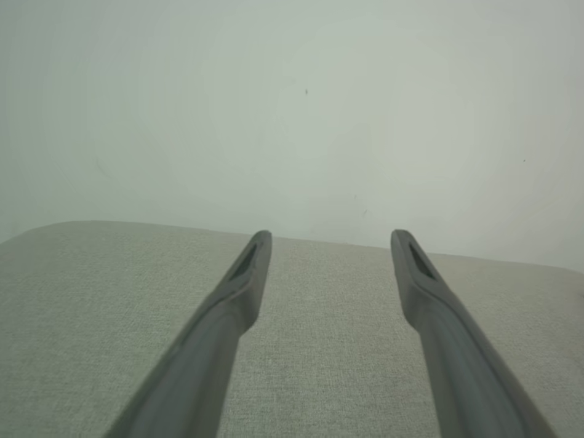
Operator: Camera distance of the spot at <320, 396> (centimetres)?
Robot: 22.3 cm or so.
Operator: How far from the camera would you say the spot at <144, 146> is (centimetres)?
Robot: Somewhere near 64.9 cm.
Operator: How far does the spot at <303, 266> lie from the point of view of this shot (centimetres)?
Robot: I'd say 39.7 cm.
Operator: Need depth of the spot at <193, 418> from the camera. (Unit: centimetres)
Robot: Looks like 5.6 cm.
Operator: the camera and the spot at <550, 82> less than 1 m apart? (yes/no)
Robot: yes
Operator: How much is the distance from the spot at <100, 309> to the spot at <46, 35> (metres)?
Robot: roughly 0.586 m
